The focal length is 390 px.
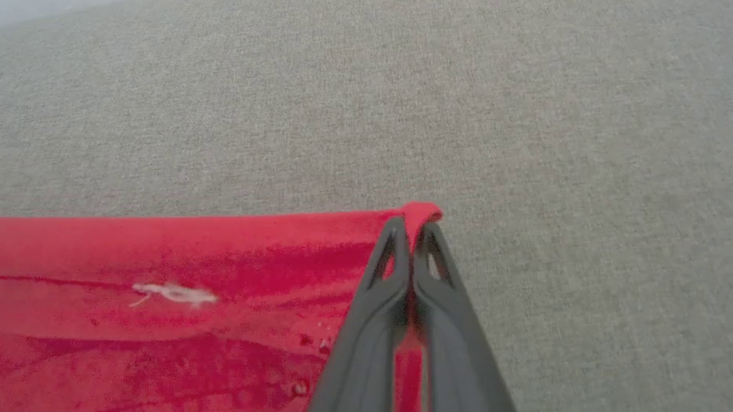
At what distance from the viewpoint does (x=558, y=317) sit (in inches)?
5.98

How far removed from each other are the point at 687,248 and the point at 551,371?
82mm

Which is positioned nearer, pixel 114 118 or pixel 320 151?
pixel 320 151

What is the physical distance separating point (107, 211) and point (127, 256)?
0.056 metres

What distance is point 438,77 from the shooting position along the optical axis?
21.4cm

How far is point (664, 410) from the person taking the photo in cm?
13.5

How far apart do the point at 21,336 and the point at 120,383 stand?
50mm

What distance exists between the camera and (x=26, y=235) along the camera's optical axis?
18.2 cm

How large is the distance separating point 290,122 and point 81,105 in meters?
0.140

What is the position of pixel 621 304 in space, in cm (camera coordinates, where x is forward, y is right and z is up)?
(15.0, 10.3, -4.0)

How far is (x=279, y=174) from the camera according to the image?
0.200 m

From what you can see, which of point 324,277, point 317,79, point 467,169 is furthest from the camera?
point 317,79

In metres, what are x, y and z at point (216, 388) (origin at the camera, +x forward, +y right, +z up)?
(0.154, -0.054, -0.067)

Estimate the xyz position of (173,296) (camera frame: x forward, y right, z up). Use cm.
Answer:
(16.4, -7.4, -3.5)

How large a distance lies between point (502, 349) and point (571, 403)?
0.030 meters

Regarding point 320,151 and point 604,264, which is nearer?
point 604,264

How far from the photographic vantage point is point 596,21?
0.722ft

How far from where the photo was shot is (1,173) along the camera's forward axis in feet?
0.776

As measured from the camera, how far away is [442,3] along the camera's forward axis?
248 mm

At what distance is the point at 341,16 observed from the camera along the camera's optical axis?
256 millimetres

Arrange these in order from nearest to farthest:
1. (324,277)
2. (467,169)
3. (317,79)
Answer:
(324,277) < (467,169) < (317,79)

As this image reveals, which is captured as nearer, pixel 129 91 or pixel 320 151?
pixel 320 151

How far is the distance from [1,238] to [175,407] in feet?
0.366
